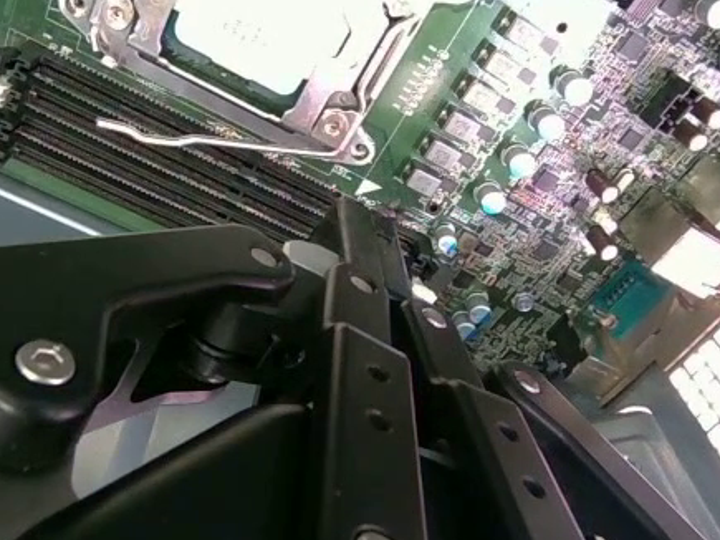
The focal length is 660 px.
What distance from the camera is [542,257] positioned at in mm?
234

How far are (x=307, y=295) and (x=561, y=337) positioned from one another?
0.153 metres

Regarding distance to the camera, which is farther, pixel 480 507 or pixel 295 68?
pixel 295 68

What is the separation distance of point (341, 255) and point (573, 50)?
0.363ft

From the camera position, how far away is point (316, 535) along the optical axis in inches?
2.46

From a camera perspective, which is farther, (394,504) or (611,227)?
(611,227)

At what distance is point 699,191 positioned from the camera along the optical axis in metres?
0.212

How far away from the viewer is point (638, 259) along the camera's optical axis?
0.772 ft

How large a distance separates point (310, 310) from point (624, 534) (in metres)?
0.059

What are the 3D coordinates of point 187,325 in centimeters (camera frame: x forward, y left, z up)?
(10.4, 2.8, -0.9)

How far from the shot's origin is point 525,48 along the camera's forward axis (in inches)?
7.50

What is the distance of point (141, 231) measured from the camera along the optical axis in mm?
219

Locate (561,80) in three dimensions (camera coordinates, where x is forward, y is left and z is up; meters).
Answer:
(0.200, -0.059, 0.056)

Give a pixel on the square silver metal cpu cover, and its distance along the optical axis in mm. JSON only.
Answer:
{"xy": [346, 90], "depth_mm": 194}

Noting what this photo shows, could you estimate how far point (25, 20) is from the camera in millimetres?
183

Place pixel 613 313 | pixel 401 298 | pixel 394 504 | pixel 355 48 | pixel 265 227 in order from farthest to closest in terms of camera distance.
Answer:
1. pixel 613 313
2. pixel 265 227
3. pixel 355 48
4. pixel 401 298
5. pixel 394 504

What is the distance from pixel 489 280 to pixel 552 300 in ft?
0.086

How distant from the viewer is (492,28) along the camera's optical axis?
19.3 centimetres
